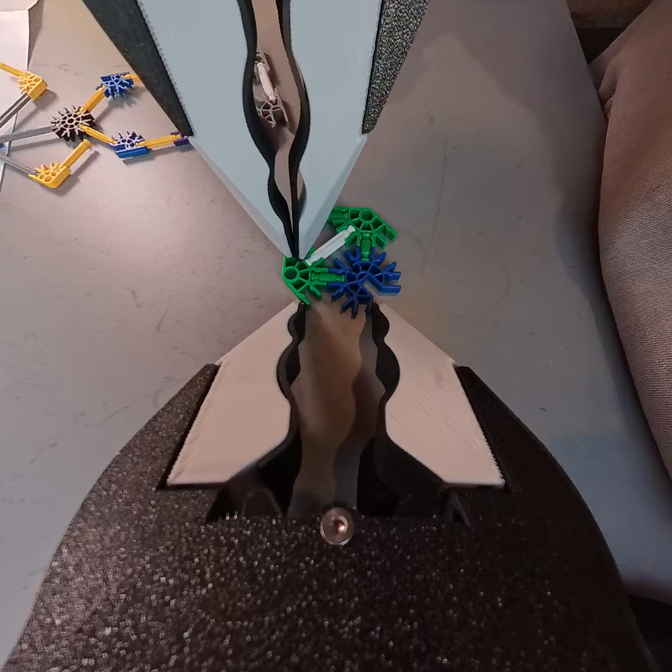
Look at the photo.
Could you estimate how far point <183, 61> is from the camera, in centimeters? around 8.5 centimeters
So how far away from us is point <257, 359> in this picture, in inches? around 3.9 inches
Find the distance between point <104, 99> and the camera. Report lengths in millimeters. around 193 millimeters
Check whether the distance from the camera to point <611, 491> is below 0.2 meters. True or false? true
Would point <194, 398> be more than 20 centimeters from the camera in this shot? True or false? false
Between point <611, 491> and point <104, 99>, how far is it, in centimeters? around 35.4 centimeters
